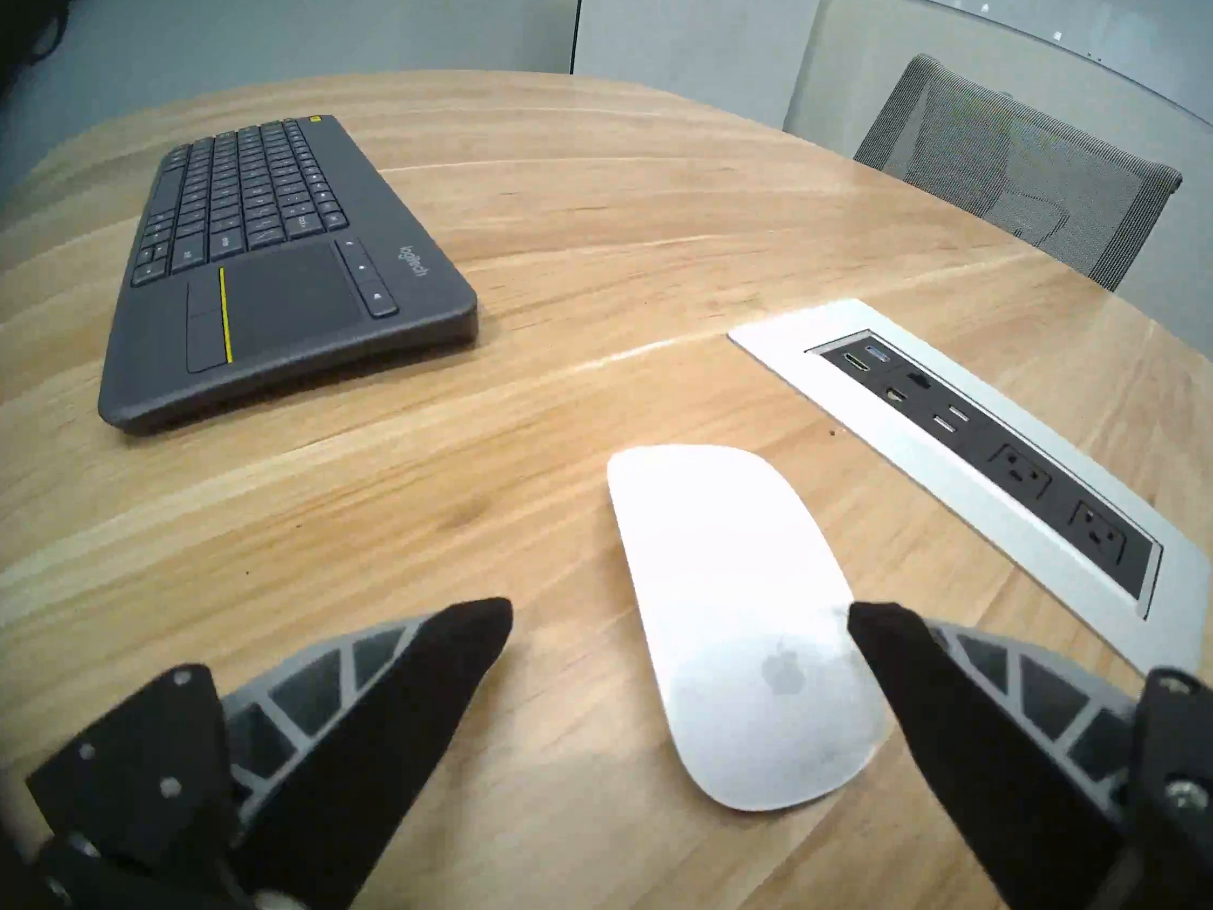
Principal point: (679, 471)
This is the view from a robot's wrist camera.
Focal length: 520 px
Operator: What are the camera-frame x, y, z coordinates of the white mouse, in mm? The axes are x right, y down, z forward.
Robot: (22, 56, 117)
